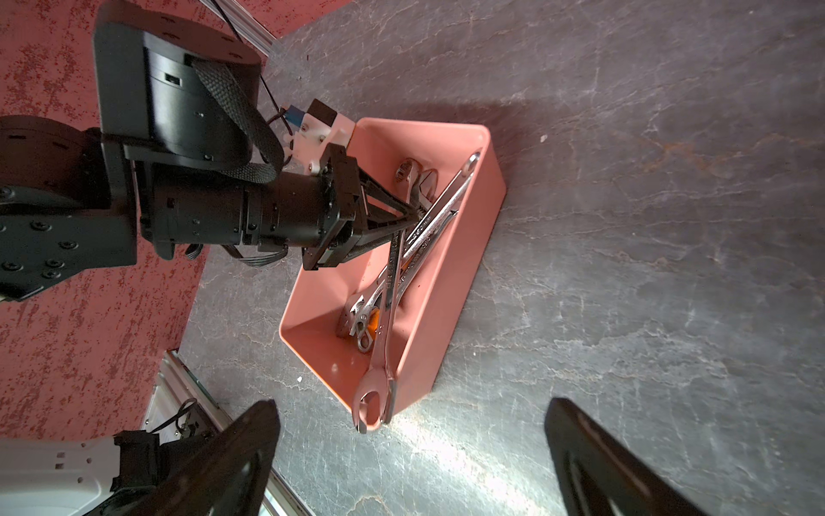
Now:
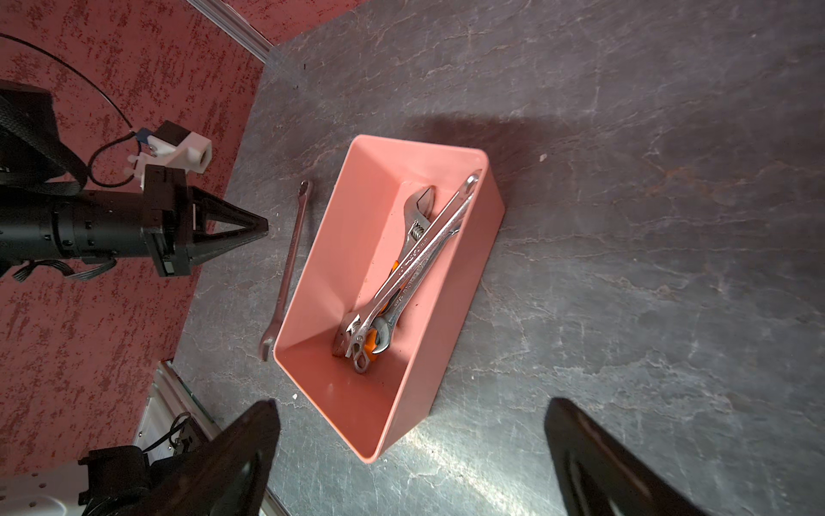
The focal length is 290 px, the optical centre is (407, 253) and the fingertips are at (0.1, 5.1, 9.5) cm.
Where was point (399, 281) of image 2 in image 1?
[401, 261]
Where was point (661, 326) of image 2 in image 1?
[659, 297]
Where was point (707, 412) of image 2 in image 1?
[703, 377]
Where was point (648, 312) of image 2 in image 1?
[646, 284]
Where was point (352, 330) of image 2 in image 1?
[356, 309]
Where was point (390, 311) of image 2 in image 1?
[392, 291]
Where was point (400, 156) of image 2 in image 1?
[403, 138]
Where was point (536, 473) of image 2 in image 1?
[536, 443]
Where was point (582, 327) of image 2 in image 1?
[581, 301]
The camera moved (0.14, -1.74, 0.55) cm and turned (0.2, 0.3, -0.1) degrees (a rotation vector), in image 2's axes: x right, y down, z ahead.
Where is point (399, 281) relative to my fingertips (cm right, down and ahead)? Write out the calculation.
Same point in image 1: (401, 261)
Lens distortion: small, but non-square pixels can throw off triangulation
Estimated depth ~ 28.5 cm
Right of the camera ~ -0.7 cm
Down from the camera ~ 2.5 cm
From the fingertips = (right, down, depth) - fingertips = (-0.7, 2.5, 28.5) - (0.1, 5.1, 9.5) = (-0.8, -2.6, 19.0) cm
Would closing now pinch that exact spot? no
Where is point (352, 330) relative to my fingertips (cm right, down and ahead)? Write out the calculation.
Same point in image 1: (356, 309)
Lens distortion: small, but non-square pixels can throw off triangulation
Estimated depth ~ 31.2 cm
Right of the camera ~ -5.9 cm
Down from the camera ~ 7.7 cm
From the fingertips = (right, down, depth) - fingertips = (-5.9, 7.7, 31.2) - (0.1, 5.1, 9.5) = (-6.0, 2.6, 21.7) cm
Would closing now pinch that exact spot? no
